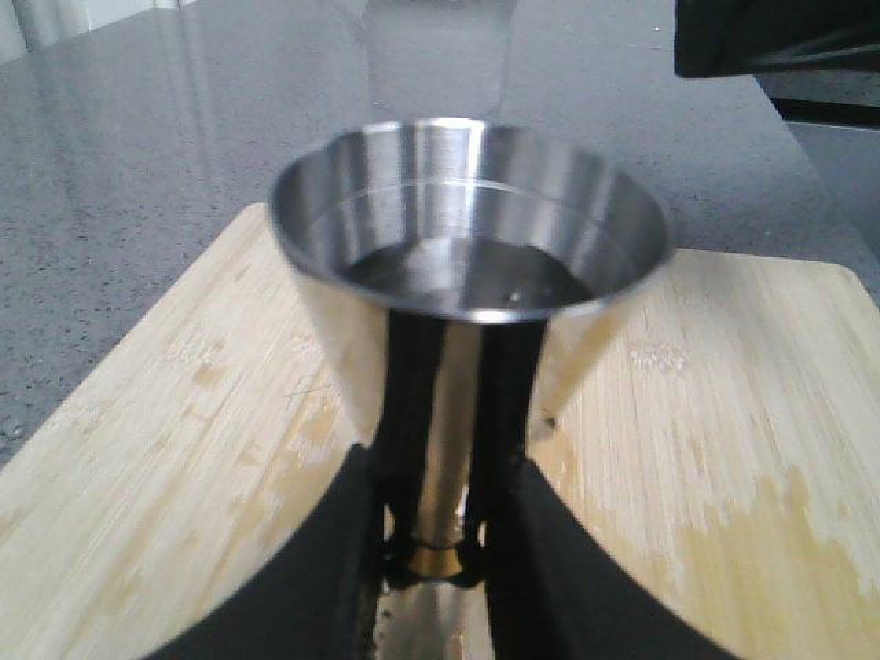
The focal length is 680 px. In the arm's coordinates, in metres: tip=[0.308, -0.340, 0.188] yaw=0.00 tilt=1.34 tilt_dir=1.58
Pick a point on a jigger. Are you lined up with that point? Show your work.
Jigger: pixel (468, 263)
Where the gripper would land if lowered vertically: (439, 588)
Offset right in the image: about 0.005 m
Offset up in the image: about 0.010 m
Image right, in the arm's axes = (cos(yaw), sin(yaw)) = (cos(0.00), sin(0.00)) = (1.000, 0.000)
Image up, in the arm's axes = (-sin(yaw), cos(yaw)) = (0.000, 1.000)
Move = offset right * image right + offset up * image up = 0.005 * (1.000, 0.000) + 0.010 * (0.000, 1.000) = (0.005, 0.010) m
New position = tip + move = (0.308, -0.340) + (0.005, 0.010) = (0.313, -0.330) m
Distance to move = sqrt(0.005^2 + 0.010^2) = 0.011 m
Lined up (within 0.02 m)? 0.011 < 0.02, so yes
